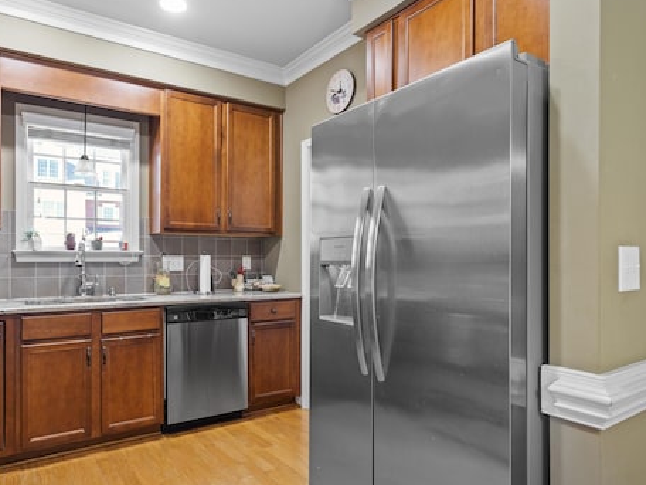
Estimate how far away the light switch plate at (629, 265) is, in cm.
133.6
